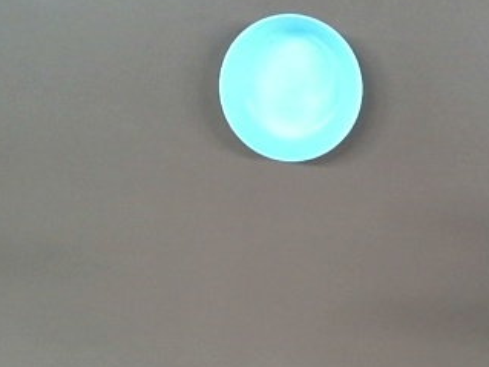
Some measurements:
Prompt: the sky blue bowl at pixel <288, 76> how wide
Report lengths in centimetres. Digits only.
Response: 12.4

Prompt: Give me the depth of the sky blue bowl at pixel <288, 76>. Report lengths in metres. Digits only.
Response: 0.532

